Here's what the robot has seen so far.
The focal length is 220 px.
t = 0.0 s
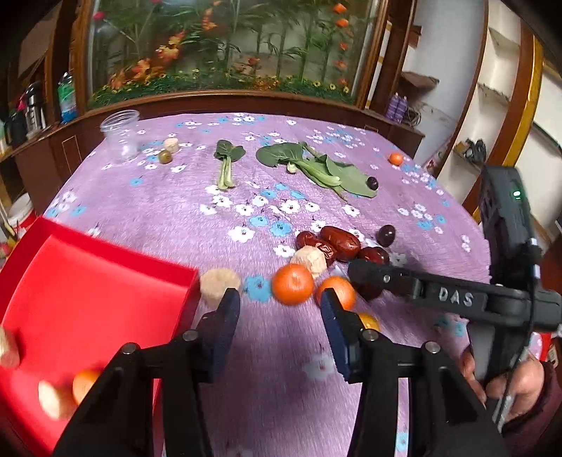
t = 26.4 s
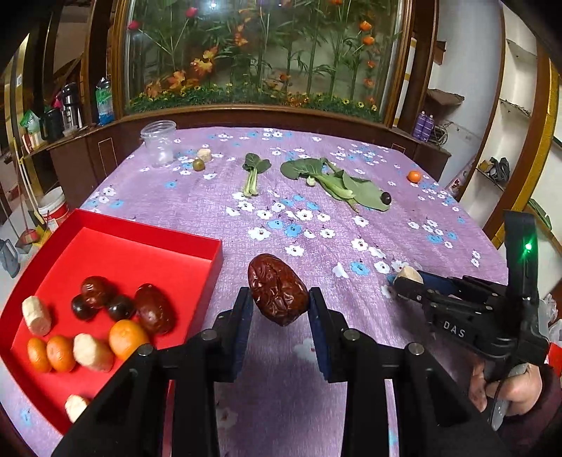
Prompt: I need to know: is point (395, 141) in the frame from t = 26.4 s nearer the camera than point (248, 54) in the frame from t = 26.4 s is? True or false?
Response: False.

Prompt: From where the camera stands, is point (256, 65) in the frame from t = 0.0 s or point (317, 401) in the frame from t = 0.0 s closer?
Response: It looks like point (317, 401) in the frame from t = 0.0 s is nearer.

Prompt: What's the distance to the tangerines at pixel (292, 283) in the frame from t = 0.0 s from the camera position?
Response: 16.5cm, roughly.

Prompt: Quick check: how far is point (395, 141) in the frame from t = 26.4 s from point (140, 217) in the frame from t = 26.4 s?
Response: 157.5cm

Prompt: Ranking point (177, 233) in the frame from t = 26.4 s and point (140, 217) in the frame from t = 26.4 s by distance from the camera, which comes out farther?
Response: I'd go with point (140, 217) in the frame from t = 26.4 s.

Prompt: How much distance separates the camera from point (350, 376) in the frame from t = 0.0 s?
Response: Maybe 6.5cm.

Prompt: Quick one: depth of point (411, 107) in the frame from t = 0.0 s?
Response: Estimated at 124.3cm.

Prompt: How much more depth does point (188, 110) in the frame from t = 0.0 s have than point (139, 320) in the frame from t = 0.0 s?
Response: Close to 81.8cm.

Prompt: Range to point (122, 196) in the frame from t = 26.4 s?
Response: About 29.7cm from the camera.

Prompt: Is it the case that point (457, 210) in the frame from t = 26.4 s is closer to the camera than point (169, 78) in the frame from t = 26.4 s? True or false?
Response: True.

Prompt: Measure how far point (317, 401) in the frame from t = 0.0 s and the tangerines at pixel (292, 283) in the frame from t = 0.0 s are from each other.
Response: Roughly 9.5cm.

